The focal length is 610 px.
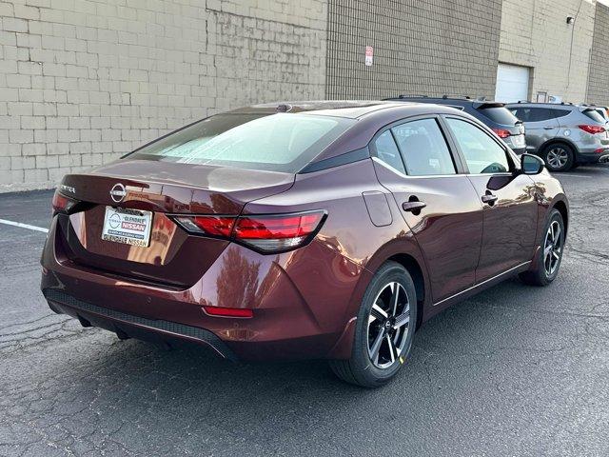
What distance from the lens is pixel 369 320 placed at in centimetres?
339

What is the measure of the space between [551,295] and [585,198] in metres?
6.79

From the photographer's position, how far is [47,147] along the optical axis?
34.2 ft

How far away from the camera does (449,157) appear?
4.29 m

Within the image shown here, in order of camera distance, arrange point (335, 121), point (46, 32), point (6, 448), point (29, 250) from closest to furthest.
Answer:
1. point (6, 448)
2. point (335, 121)
3. point (29, 250)
4. point (46, 32)

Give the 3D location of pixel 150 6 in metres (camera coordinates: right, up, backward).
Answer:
(-2.85, 4.12, -11.41)

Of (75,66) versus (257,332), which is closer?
(257,332)

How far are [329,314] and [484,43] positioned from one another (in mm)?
21932

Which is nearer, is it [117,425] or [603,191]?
[117,425]

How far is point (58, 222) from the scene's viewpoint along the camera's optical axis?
3447 mm

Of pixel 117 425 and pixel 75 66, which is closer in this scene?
pixel 117 425

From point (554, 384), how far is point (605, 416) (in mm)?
398

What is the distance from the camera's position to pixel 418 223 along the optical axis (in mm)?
3662

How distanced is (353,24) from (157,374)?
1424 centimetres

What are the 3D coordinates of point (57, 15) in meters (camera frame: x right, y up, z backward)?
(-4.07, 3.50, -10.12)

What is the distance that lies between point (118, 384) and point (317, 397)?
3.73ft

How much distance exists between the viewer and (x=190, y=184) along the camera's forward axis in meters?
3.00

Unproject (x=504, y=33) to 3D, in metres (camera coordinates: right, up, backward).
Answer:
(7.80, 7.57, -23.92)

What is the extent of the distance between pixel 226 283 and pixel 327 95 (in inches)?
530

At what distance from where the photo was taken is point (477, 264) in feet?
14.3

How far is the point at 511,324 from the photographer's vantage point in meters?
4.73

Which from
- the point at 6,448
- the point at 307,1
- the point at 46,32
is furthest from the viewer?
the point at 307,1

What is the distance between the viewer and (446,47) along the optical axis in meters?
20.5
